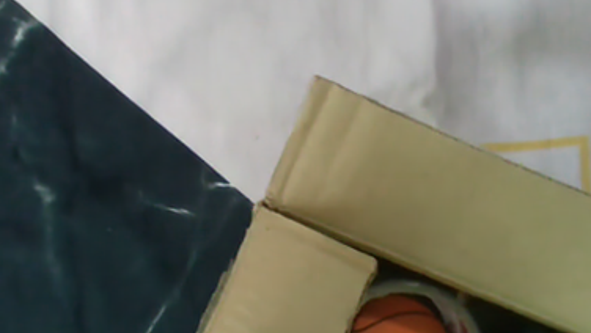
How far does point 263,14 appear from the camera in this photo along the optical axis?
421mm

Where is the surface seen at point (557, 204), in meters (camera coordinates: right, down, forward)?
(0.091, 0.014, 0.258)

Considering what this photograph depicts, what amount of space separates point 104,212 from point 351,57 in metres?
0.17

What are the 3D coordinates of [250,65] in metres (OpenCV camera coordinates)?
(-0.026, -0.060, 0.419)

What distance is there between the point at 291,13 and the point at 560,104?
0.16 meters

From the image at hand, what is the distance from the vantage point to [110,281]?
408 millimetres

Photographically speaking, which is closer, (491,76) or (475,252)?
(475,252)

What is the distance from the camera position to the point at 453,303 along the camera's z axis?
0.36 m

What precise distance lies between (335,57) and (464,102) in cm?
7.9

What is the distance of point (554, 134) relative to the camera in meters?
0.43

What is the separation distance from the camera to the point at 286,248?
0.27 meters

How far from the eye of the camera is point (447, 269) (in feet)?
0.91

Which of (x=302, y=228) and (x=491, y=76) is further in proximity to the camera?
(x=491, y=76)

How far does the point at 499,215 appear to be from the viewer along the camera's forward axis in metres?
0.26

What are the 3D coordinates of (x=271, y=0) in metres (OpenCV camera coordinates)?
(-0.015, -0.098, 0.421)

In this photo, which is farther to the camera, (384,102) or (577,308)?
(384,102)

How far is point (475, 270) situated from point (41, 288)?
255 millimetres

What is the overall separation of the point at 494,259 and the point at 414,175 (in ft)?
0.15

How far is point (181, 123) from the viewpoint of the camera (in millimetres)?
416

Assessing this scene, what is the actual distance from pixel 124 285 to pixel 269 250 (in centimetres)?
16.6

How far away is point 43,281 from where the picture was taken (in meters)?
0.41
